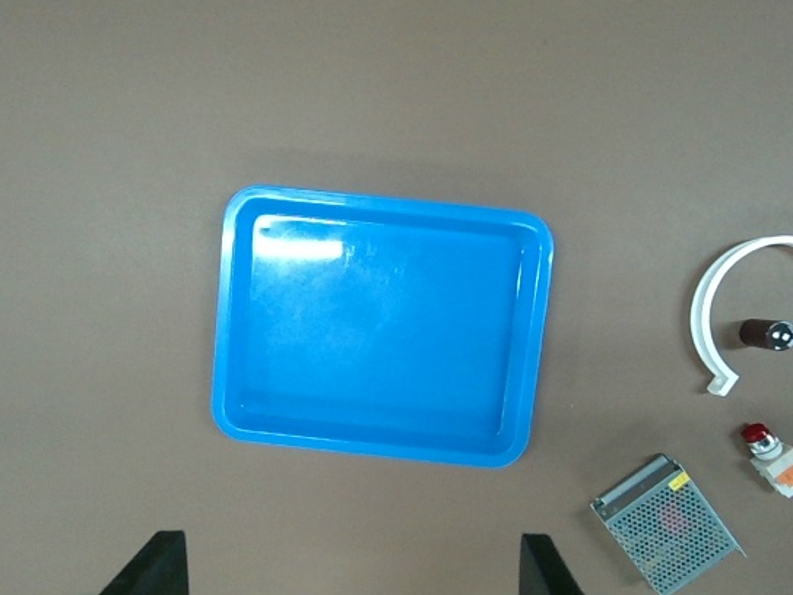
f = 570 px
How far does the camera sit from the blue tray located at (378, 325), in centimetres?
Depth: 60.6 centimetres.
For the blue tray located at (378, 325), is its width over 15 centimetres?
yes
